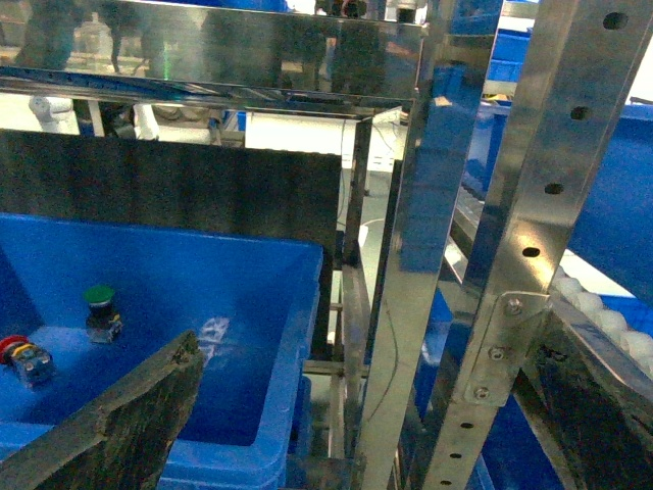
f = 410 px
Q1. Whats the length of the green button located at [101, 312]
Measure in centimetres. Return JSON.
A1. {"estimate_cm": 8.0}

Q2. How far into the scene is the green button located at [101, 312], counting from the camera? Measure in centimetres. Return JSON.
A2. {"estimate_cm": 54.4}

